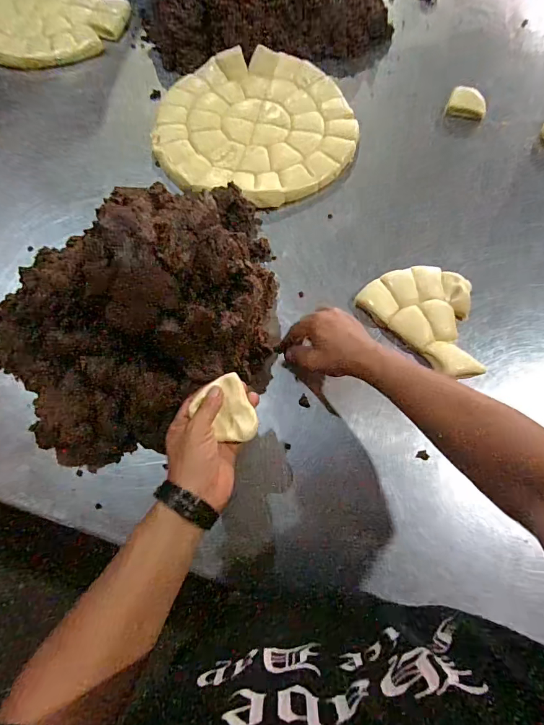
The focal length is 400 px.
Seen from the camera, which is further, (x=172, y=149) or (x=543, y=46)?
(x=543, y=46)

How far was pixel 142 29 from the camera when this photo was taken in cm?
78.0

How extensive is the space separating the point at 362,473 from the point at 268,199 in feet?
1.415

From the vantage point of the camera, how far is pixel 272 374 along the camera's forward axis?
0.547 metres

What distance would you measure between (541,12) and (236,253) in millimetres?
945

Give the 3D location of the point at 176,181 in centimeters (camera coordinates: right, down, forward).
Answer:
(-15.3, -29.0, 64.8)

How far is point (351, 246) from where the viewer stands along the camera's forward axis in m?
0.611

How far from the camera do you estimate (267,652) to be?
0.267 meters

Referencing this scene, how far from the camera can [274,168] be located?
2.141ft

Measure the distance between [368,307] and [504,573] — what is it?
367mm

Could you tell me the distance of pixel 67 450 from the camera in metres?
0.497

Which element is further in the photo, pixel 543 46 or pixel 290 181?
pixel 543 46

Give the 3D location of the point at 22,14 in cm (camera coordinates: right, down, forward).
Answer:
(-47.6, -66.4, 77.0)

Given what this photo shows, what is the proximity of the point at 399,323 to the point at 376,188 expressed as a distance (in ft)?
0.827

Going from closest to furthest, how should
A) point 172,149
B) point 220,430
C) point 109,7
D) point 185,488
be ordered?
point 185,488 < point 220,430 < point 172,149 < point 109,7

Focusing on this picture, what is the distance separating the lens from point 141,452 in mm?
519

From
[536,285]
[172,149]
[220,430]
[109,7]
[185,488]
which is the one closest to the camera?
[185,488]

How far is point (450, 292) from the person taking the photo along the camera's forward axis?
56.5 cm

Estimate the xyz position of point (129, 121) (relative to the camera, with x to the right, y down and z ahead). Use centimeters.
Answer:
(-24.7, -41.6, 69.6)

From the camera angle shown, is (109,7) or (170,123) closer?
(170,123)

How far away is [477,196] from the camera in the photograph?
26.05 inches

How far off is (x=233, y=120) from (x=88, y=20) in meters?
0.387

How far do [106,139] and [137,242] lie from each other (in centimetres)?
40.5
